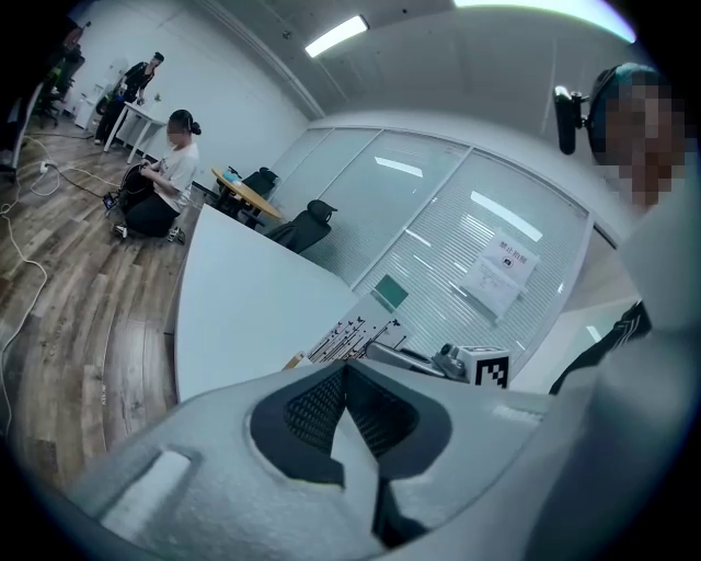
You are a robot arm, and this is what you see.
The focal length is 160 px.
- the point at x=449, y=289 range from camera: 93.9 centimeters
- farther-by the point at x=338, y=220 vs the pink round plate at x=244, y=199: no pink round plate in view
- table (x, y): x=241, y=295
